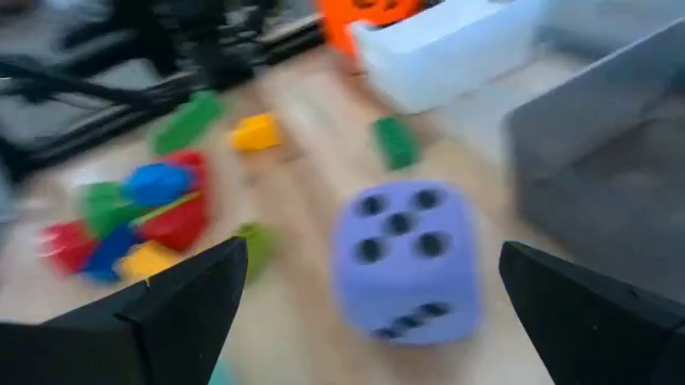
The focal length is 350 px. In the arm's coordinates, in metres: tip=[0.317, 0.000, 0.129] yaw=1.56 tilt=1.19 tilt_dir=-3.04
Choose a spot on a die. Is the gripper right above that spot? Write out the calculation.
Die: at (405, 260)
Going straight down, the gripper lands: below the picture
Gap right in the picture ≈ 0.003 m
Gap up in the picture ≈ 0.044 m
Picture right, in the arm's axes = (cos(yaw), sin(yaw)) = (cos(1.56), sin(1.56)) = (0.011, 1.000)
Picture up, in the arm's axes = (-sin(yaw), cos(yaw)) = (-1.000, 0.011)
Move = gap right * picture right + gap up * picture up = 0.003 * (0.011, 1.000) + 0.044 * (-1.000, 0.011) = (-0.044, 0.003) m
Goal = tip + move = (0.317, 0.000) + (-0.044, 0.003) = (0.273, 0.003) m
Length of the move = sqrt((-0.044)^2 + 0.003^2) = 0.044 m
Lined up (within 0.02 m)? 0.044 >= 0.02, so no
